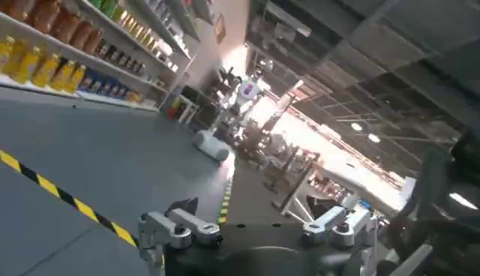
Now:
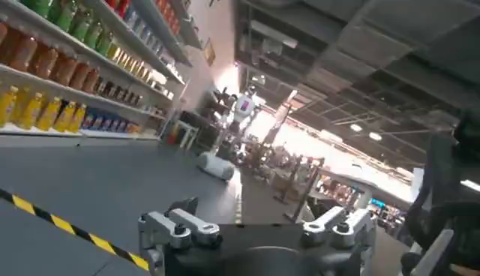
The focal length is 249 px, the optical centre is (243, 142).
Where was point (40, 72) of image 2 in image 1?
[40, 25]
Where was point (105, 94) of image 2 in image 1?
[107, 58]
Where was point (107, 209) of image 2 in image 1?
[95, 176]
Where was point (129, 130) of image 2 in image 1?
[128, 98]
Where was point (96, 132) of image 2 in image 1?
[94, 95]
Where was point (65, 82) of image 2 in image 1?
[65, 40]
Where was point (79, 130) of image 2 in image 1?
[76, 91]
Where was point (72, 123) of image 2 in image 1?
[69, 83]
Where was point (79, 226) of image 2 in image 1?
[63, 189]
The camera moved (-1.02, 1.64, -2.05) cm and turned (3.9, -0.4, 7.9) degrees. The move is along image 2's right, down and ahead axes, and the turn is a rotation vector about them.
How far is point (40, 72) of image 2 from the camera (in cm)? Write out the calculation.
Match in image 1: (40, 25)
Lens distortion: small
Without the rotation = (40, 25) rotated by (-3.9, 0.4, -7.9) degrees = (35, 73)
Disparity in x = 35 - 40 = -5 px, too small to triangulate
Depth by eye ≈ 147.2 cm
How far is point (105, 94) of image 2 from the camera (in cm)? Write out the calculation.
Match in image 1: (107, 58)
Lens distortion: small
Without the rotation = (107, 58) rotated by (-3.9, 0.4, -7.9) degrees = (103, 95)
Disparity in x = 103 - 105 = -2 px, too small to triangulate
Depth by eye ≈ 220.4 cm
